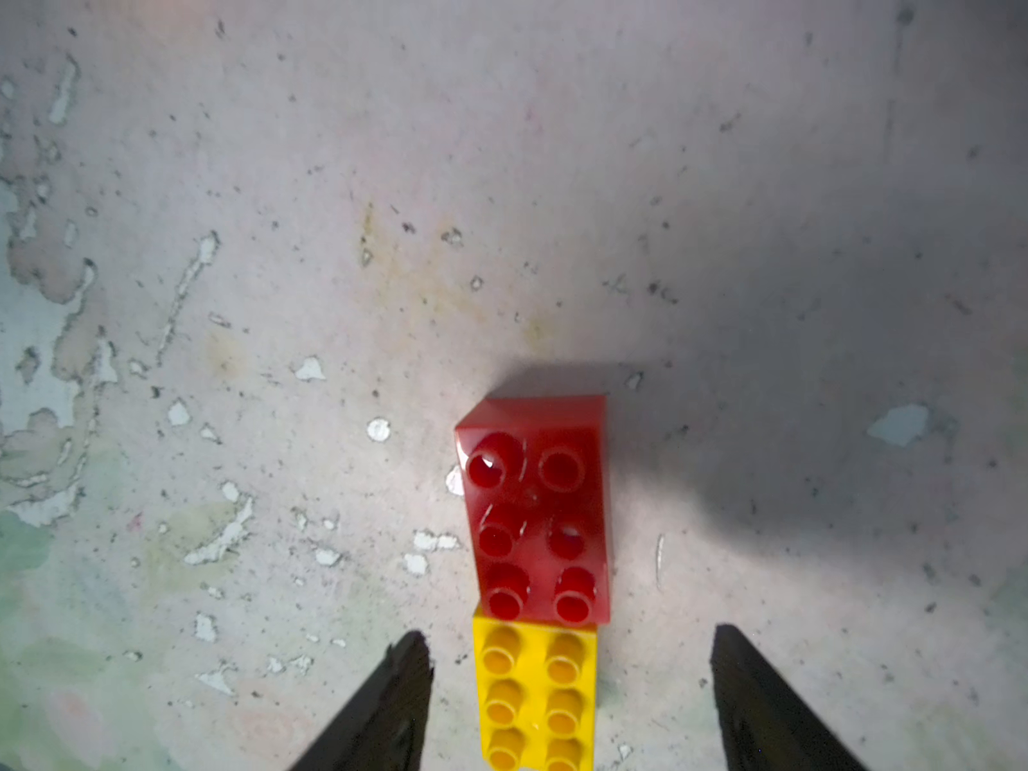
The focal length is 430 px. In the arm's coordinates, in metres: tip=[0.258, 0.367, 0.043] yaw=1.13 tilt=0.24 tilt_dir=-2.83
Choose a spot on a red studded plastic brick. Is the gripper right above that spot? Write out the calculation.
Red studded plastic brick: at (539, 514)
Spot straight below the gripper: (566, 621)
Error right in the image ≈ -0.006 m
Error up in the image ≈ 0.024 m
Image right, in the arm's axes = (cos(yaw), sin(yaw)) = (cos(1.13), sin(1.13)) = (0.427, 0.904)
Image up, in the arm's axes = (-sin(yaw), cos(yaw)) = (-0.904, 0.427)
Move = error right × image right + error up × image up = -0.006 × (0.427, 0.904) + 0.024 × (-0.904, 0.427) = (-0.024, 0.005) m
New position = tip + move = (0.258, 0.367) + (-0.024, 0.005) = (0.234, 0.372) m
Length of the move = √((-0.024)² + 0.005²) = 0.025 m
Lined up (within 0.02 m)? 0.025 ≥ 0.02, so no
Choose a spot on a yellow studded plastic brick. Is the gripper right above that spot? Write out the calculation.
Yellow studded plastic brick: at (539, 694)
Spot straight below the gripper: (566, 621)
Error right in the image ≈ -0.007 m
Error up in the image ≈ -0.027 m
Image right, in the arm's axes = (cos(yaw), sin(yaw)) = (cos(1.13), sin(1.13)) = (0.427, 0.904)
Image up, in the arm's axes = (-sin(yaw), cos(yaw)) = (-0.904, 0.427)
Move = error right × image right + error up × image up = -0.007 × (0.427, 0.904) + (-0.027) × (-0.904, 0.427) = (0.021, -0.018) m
New position = tip + move = (0.258, 0.367) + (0.021, -0.018) = (0.279, 0.349) m
Length of the move = √(0.021² + (-0.018)²) = 0.028 m
Lined up (within 0.02 m)? 0.028 ≥ 0.02, so no
